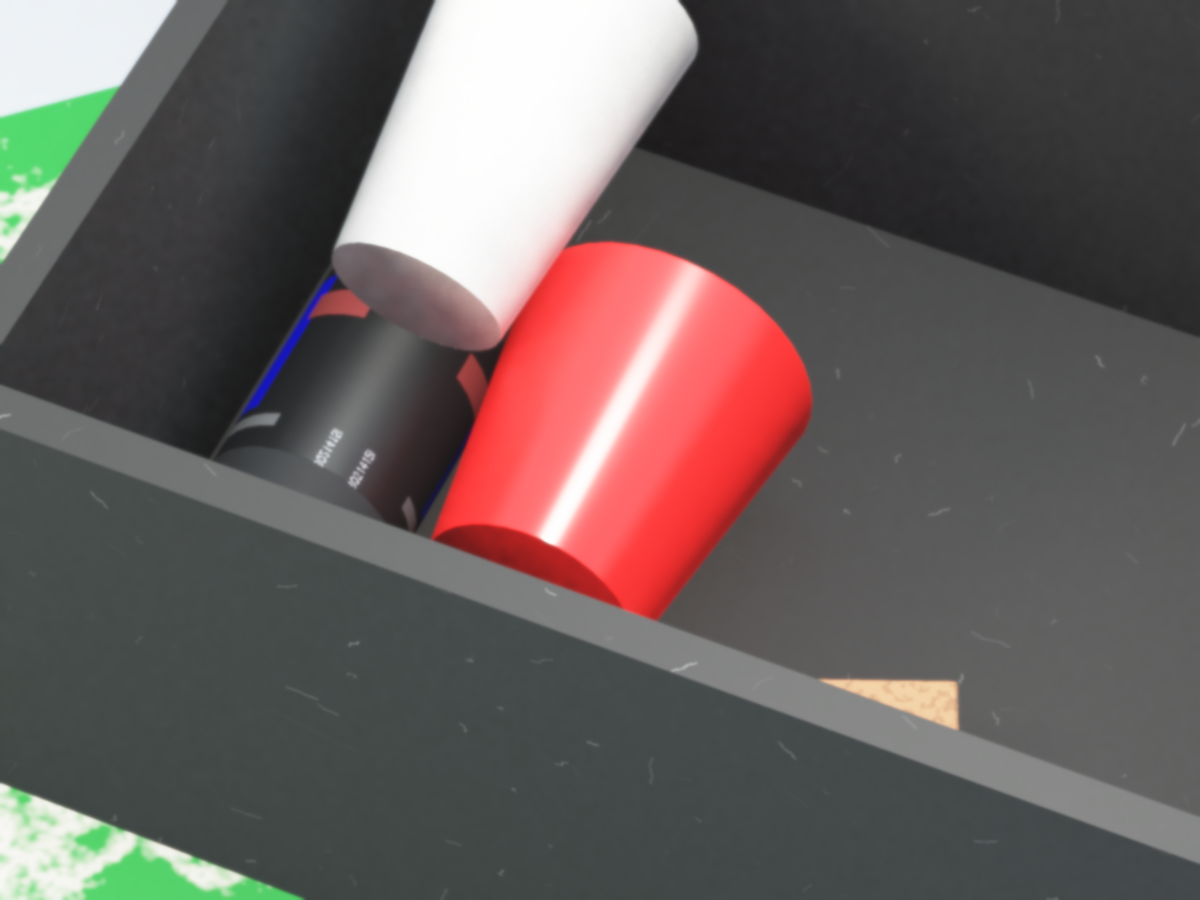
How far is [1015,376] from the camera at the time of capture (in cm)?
163.7

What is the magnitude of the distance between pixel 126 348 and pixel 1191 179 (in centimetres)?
31.5

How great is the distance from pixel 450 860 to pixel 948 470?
0.224 metres

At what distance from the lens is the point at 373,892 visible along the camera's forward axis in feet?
4.945

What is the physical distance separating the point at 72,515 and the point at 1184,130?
35.7 cm

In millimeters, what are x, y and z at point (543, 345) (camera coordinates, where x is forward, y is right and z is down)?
(1543, -16, -29)

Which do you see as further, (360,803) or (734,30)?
(734,30)

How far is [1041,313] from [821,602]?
128 millimetres

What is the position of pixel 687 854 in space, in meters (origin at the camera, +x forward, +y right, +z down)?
(1.425, 0.023, 0.105)

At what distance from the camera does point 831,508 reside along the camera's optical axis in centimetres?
160.6

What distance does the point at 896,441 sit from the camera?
162.2 cm

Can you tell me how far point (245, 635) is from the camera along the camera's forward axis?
1.436 meters

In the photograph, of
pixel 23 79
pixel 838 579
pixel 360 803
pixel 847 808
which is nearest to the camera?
pixel 847 808

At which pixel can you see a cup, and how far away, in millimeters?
(502, 154), 1532 millimeters

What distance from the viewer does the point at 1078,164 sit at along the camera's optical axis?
161.0 centimetres

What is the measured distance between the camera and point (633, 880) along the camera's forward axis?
144.6 cm

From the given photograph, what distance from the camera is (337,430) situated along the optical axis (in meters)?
1.548

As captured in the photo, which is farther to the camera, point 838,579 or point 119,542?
point 838,579
